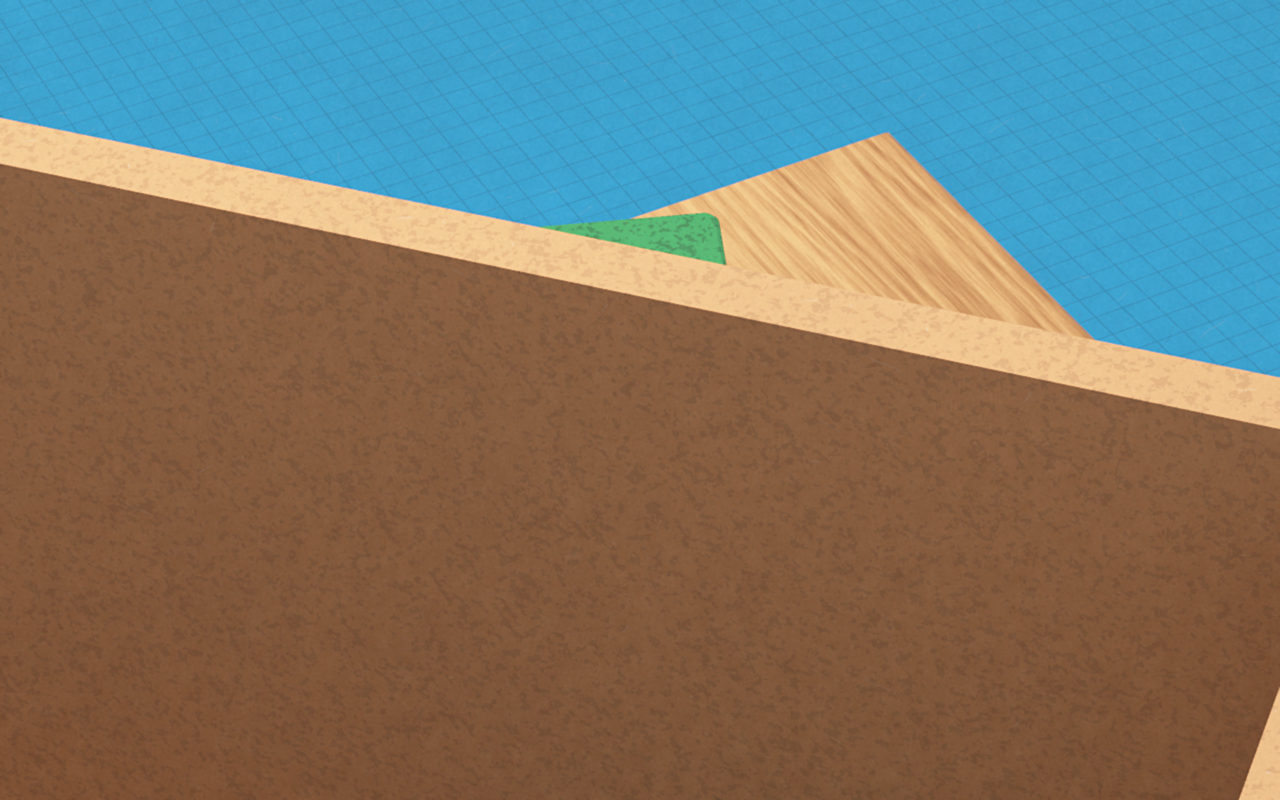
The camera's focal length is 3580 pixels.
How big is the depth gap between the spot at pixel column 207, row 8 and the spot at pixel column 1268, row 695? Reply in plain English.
The spot at pixel column 207, row 8 is 1.76 metres farther back.
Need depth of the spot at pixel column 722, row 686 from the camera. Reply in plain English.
It's roughly 0.52 metres from the lens.
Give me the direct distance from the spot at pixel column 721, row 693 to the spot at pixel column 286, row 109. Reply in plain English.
They're about 1.66 metres apart.
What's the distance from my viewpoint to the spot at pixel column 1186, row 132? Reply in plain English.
Its depth is about 2.09 metres.
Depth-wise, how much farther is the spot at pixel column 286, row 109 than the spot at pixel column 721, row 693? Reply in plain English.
That's about 1.63 metres.
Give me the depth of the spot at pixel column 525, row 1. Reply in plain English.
That's 2.23 metres.
